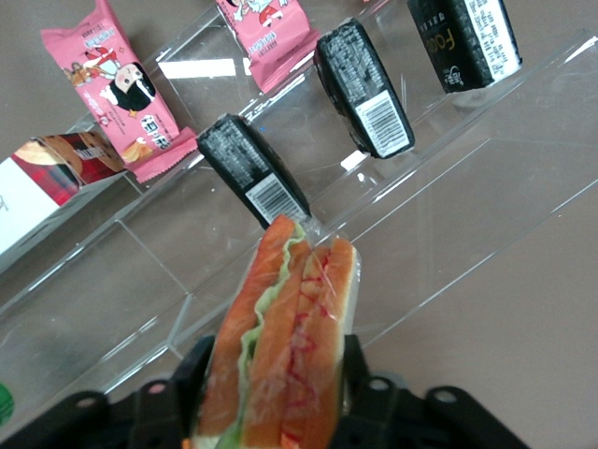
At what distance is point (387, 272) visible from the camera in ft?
1.220

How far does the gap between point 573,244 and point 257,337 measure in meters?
0.391

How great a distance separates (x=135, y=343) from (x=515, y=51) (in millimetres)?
389

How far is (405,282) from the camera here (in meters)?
0.377

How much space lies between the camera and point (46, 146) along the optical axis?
218mm

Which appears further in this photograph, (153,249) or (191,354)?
(153,249)

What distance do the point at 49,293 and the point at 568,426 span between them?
1.996 ft

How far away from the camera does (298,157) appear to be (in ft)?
1.102

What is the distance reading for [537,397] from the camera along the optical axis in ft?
1.397

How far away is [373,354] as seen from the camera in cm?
39.7

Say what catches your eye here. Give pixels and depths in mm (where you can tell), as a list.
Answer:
- pink bar (117, 89): 252 mm
- clear rack (438, 215)
- sandwich (280, 347): 132 mm

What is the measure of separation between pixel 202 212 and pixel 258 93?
12.2 cm

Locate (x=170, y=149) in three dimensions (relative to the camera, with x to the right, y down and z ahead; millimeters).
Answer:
(-102, -59, 277)

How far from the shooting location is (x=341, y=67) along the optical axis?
186 mm

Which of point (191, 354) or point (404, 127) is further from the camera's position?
point (404, 127)

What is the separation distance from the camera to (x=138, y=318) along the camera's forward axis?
361mm

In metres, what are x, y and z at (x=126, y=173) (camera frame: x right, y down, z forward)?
(-0.153, -0.045, 0.311)

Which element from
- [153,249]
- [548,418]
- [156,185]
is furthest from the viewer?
[548,418]
